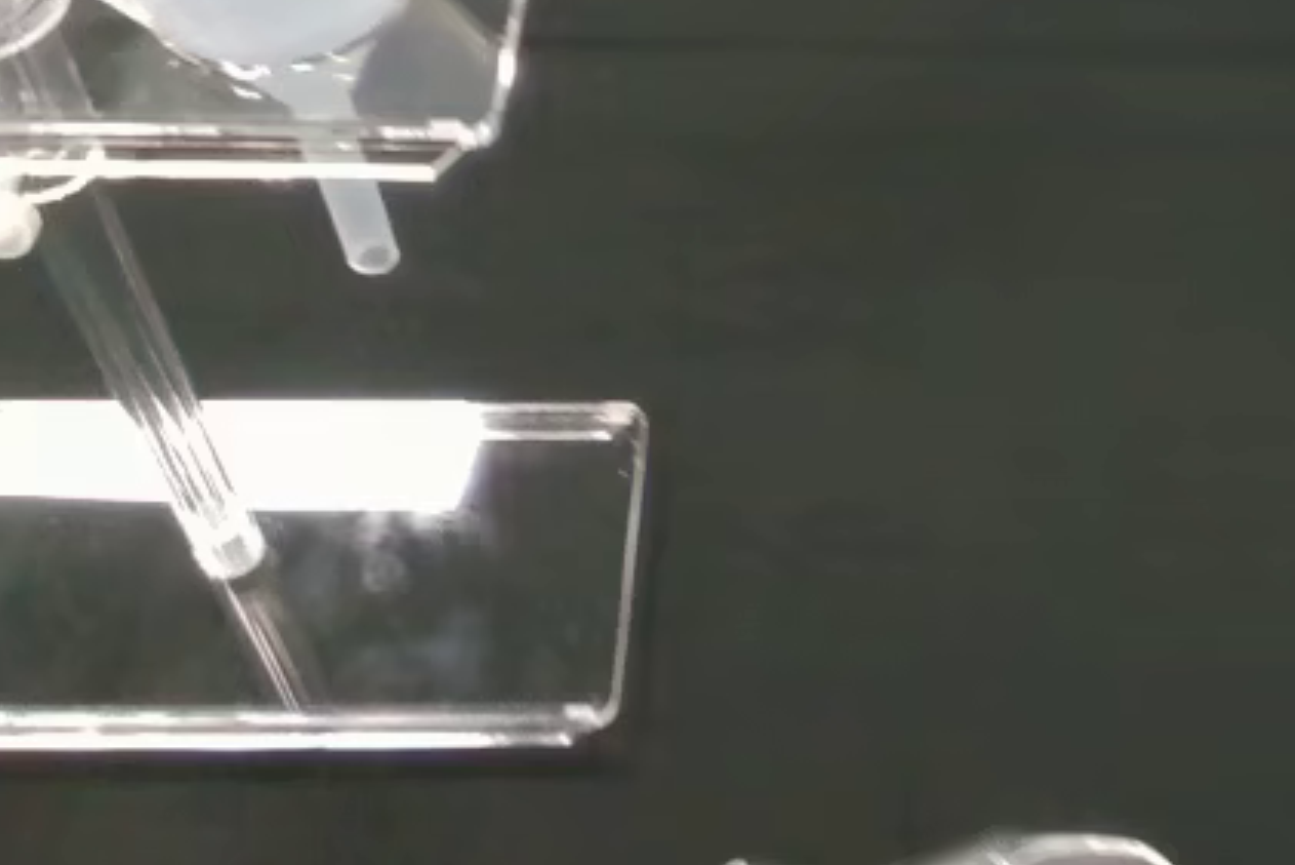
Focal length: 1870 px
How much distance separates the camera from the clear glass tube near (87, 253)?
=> 38.3 cm
